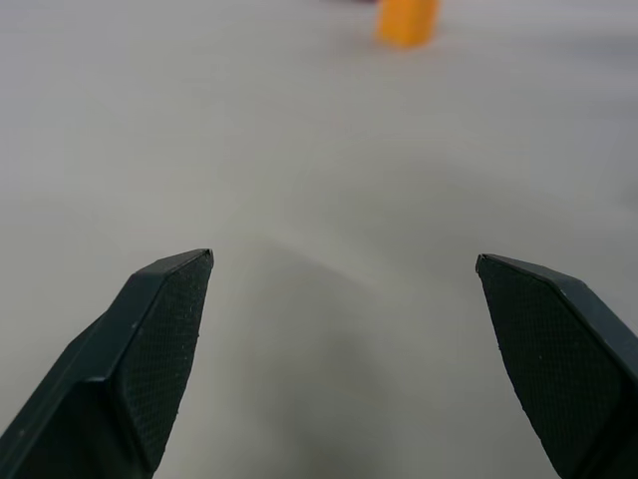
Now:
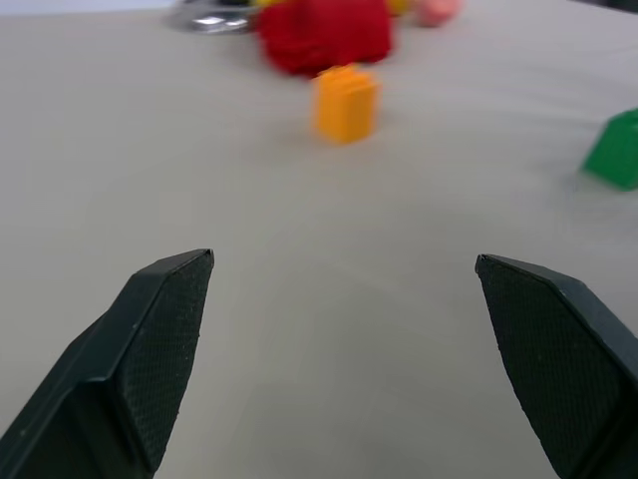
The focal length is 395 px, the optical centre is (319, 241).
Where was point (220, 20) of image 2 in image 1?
out of view
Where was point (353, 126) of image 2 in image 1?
[409, 37]
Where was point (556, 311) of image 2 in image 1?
on the gripper
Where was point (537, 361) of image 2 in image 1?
on the gripper
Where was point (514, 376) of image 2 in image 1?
on the gripper
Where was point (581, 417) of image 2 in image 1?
on the gripper
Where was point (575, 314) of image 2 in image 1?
on the gripper
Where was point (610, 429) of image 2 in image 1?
on the gripper
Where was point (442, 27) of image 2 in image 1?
out of view
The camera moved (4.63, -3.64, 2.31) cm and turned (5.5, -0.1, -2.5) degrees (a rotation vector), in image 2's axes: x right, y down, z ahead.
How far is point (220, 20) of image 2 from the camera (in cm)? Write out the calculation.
In image 1: out of view, so can't triangulate
Estimated depth ≈ 48.0 cm
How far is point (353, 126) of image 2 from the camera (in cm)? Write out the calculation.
In image 1: (409, 37)
Lens distortion: small
Without the rotation = (409, 37) rotated by (-5.5, 0.1, 2.5) degrees = (414, 87)
Disparity in x = 414 - 353 = 61 px
Pixels from centre = 414 - 319 = 95 px
Depth = (focal length · move right - pixels from centre · move ahead) / disparity = (395 · 4.63 - 95 · 2.31) / 61 = (1828.85 - 219.45) / 61 = 1609.4 / 61 = 26.4 cm
